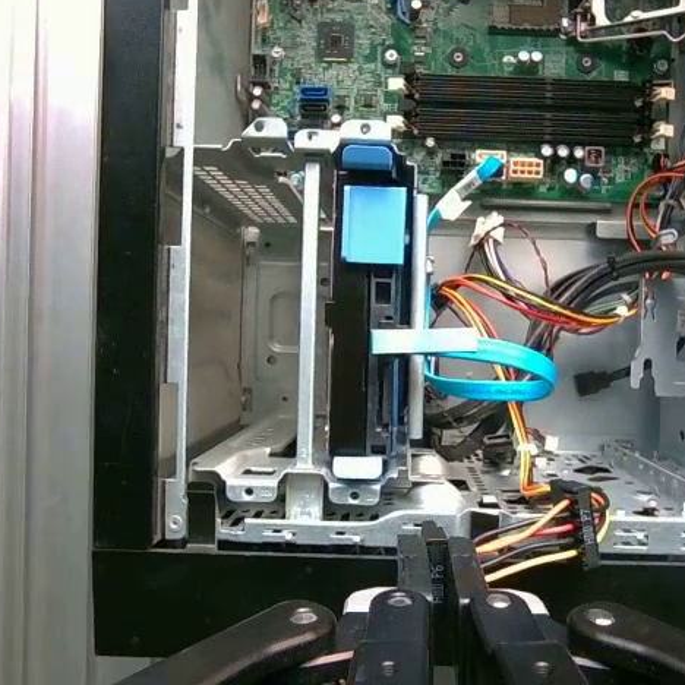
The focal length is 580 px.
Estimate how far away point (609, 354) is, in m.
0.35
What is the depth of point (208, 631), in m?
0.18
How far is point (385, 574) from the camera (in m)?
0.18
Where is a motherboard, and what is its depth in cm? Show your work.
Location: (472, 69)
Endpoints: (252, 86), (659, 93)
Size in the image = √((659 - 252)² + (93 - 86)²) = 407 px
Physical size ≈ 22.9 cm
Distance = focal length · physical size / size in the image = 580 · 22.9 / 407 = 32.6 cm
